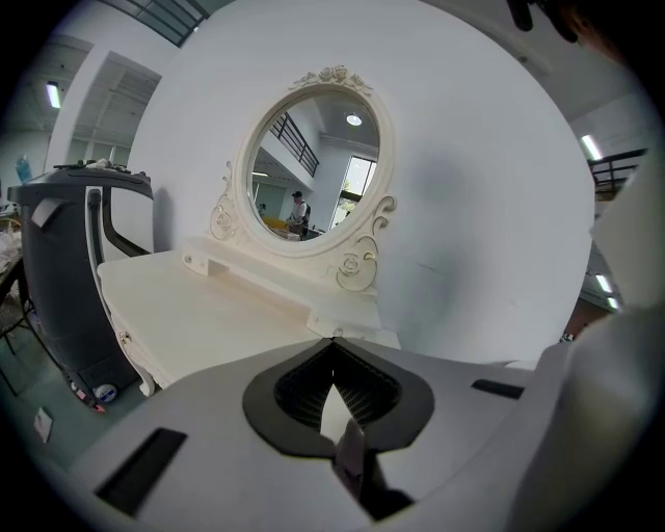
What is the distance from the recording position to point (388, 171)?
1.282ft

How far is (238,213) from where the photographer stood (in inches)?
19.53

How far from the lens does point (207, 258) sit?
1.433 feet

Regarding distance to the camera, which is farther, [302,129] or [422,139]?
[302,129]

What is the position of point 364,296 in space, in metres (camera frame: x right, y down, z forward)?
(0.101, 0.100, 0.473)

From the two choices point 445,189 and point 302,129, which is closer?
point 445,189

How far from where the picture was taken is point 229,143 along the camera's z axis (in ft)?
1.54

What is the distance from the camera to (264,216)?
567mm

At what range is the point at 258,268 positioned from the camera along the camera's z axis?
1.516ft

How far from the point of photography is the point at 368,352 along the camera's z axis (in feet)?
0.28

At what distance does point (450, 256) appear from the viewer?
41.8cm

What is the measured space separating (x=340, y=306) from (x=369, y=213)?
269 millimetres

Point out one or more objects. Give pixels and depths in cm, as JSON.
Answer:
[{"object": "tabletop", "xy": [197, 311], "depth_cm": 31.7}]

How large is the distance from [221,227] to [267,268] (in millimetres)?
273

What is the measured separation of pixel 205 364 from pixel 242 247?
0.42 meters

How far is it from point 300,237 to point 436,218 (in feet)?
1.40

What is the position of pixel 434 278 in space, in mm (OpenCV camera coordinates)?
(326, 46, 442)
